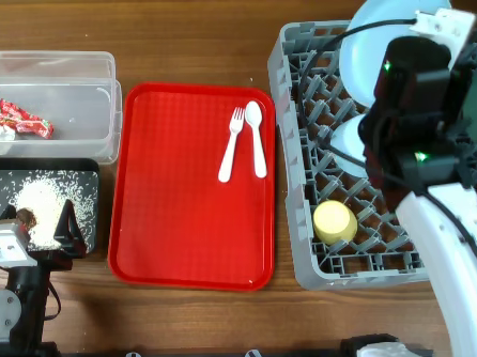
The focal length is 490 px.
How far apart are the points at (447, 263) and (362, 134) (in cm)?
18.9
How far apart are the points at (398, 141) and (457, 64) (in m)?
0.142
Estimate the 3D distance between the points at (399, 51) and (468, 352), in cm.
29.1
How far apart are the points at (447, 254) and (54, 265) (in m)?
0.504
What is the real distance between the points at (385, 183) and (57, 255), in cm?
43.7
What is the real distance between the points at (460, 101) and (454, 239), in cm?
21.5
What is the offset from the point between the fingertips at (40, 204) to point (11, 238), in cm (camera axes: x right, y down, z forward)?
-4.6, 5.3, 0.4
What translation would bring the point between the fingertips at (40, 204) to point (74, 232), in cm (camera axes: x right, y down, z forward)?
5.7, 4.1, -1.7
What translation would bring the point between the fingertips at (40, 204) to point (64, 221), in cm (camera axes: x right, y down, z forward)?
5.0, 2.3, -5.0
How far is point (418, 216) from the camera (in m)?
0.476
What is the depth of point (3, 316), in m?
0.586
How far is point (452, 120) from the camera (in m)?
0.601
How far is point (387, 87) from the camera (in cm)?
51.2
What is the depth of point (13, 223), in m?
0.764
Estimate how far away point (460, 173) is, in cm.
48.4
